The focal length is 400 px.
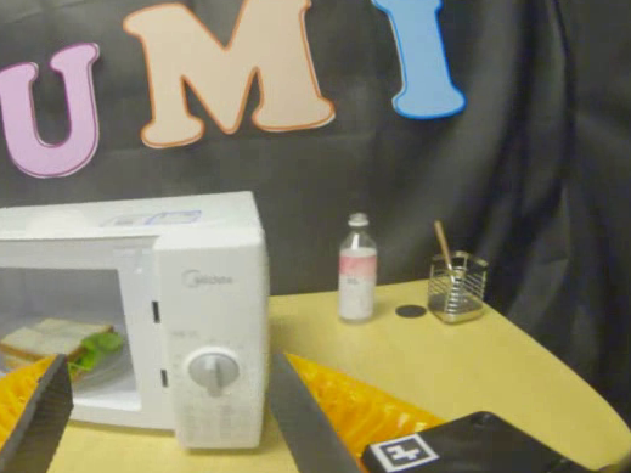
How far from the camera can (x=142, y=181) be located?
661 millimetres

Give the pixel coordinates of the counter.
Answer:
[479,383]

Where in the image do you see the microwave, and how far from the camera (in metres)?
(163, 299), 0.251 metres

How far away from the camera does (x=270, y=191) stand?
692mm

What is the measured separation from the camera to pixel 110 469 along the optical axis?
0.853ft

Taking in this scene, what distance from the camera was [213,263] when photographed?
0.25 meters

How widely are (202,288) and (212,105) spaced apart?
499 mm

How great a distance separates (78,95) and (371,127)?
1.850 feet

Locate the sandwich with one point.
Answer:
[52, 343]

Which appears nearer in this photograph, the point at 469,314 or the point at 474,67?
the point at 469,314

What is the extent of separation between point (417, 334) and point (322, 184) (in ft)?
1.11

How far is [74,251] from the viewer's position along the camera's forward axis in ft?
0.81

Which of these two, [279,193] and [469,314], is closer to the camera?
[469,314]

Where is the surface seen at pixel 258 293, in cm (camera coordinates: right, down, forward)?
(-3.8, 4.4, 26.5)

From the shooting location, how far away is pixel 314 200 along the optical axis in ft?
2.31

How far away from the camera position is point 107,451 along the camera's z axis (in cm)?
28.4

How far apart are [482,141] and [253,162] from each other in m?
0.46

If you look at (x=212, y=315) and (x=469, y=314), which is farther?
(x=469, y=314)

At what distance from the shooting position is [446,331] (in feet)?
1.84

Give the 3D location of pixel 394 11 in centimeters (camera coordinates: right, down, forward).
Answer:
(19.8, -46.7, 63.5)
